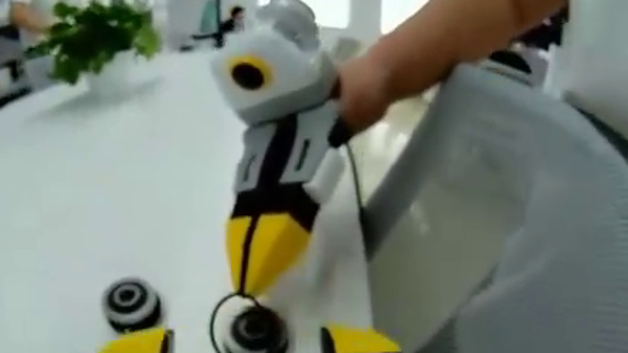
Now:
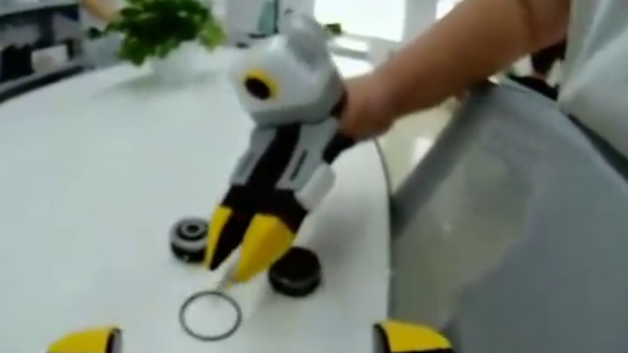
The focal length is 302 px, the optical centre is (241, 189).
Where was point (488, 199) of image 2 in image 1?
[481, 201]
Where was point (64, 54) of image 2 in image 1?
[8, 77]
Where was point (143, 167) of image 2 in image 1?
[75, 204]
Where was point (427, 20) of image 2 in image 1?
[372, 3]
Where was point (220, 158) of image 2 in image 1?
[160, 181]
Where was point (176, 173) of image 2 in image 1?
[111, 208]
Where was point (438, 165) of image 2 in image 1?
[414, 163]
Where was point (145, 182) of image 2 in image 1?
[77, 223]
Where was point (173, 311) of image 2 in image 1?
out of view
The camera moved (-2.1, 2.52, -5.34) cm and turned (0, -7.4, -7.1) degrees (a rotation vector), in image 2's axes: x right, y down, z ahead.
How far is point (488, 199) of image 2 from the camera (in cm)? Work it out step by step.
Match in image 1: (481, 201)
Lens distortion: too large to triangulate
Depth ≈ 21.0 cm
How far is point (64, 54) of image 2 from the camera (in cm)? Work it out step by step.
Match in image 1: (8, 77)
Lens distortion: too large to triangulate
Depth ≈ 205.0 cm
